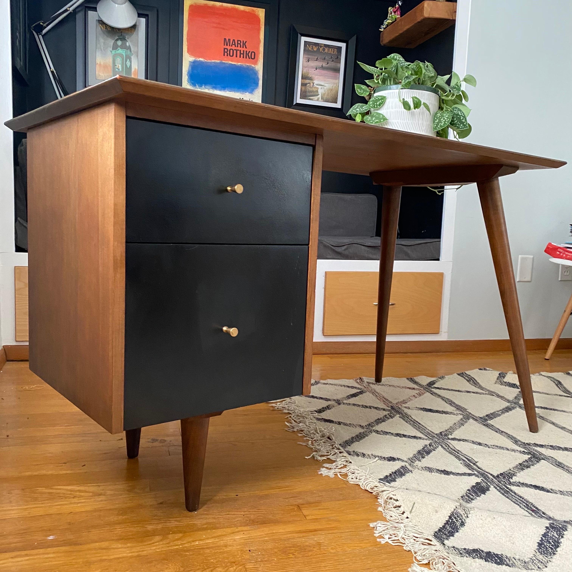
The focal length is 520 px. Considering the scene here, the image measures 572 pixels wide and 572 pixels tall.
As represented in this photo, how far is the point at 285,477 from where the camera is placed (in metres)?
1.04

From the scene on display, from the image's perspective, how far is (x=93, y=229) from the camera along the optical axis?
0.71 meters

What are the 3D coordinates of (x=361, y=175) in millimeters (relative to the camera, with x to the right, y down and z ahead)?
(331, -488, 2297)

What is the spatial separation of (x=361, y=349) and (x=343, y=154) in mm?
1223

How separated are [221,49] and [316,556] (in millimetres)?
2363

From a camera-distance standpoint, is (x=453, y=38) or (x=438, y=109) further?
(x=453, y=38)

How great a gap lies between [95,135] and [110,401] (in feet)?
1.18

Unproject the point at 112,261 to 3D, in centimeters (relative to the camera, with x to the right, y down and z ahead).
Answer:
(-23, -3, 68)

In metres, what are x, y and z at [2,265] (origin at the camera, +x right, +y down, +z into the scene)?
(-0.98, -0.07, 1.81)

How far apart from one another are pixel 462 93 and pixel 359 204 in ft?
4.42

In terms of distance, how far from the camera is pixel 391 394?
1.59 m

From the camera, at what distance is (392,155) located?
3.76 ft

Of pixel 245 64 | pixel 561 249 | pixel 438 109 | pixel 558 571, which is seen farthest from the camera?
pixel 245 64

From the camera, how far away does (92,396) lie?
755mm

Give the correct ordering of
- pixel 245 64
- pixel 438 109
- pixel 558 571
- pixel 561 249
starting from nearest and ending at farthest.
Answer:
pixel 558 571 < pixel 438 109 < pixel 561 249 < pixel 245 64

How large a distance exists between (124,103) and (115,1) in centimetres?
200

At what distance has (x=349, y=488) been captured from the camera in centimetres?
100

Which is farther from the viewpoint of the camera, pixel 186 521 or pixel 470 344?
pixel 470 344

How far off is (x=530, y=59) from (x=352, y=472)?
206cm

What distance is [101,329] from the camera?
72 cm

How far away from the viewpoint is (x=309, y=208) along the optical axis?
0.88 meters

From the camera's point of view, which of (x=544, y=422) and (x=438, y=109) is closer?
(x=438, y=109)

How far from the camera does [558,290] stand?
2.44 metres
